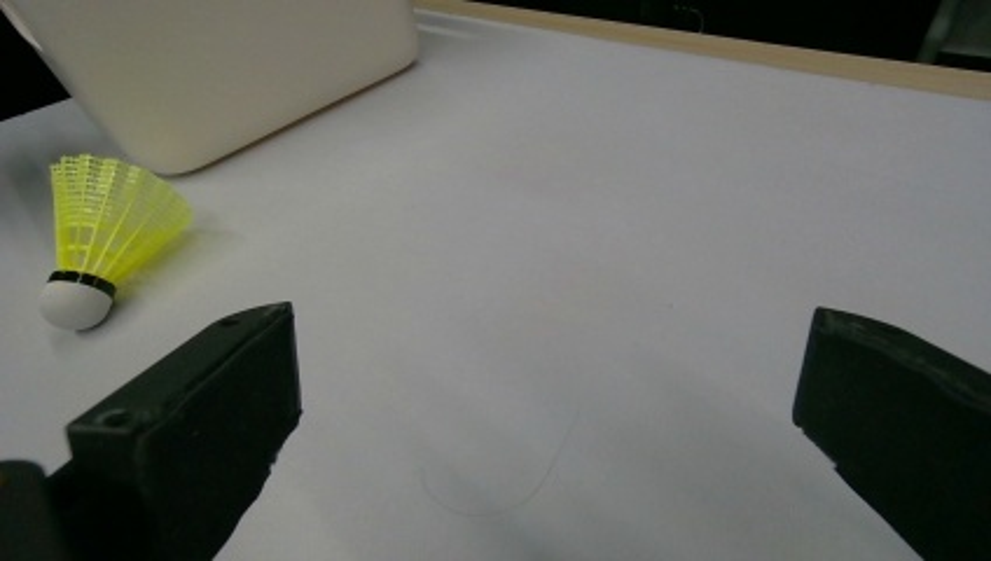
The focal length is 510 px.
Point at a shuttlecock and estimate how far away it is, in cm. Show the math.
Location: (122, 211)
Edges: (111, 304), (124, 164)
Size in pixels = √((124 − 111)² + (304 − 164)²) = 141 px
Physical size ≈ 7.1 cm
Depth = focal length × physical size / size in pixels = 510 × 7.1 / 141 = 25.7 cm
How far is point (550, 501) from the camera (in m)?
0.157
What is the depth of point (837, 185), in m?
0.245
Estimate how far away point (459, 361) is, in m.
0.202
